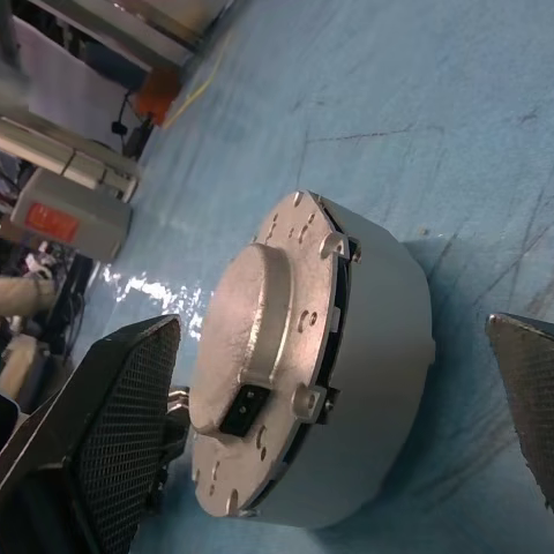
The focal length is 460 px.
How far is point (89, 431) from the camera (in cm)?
6.3
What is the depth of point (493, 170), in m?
0.13
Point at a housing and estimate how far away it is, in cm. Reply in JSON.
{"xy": [379, 347], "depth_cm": 10.1}
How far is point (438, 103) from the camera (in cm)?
16.6
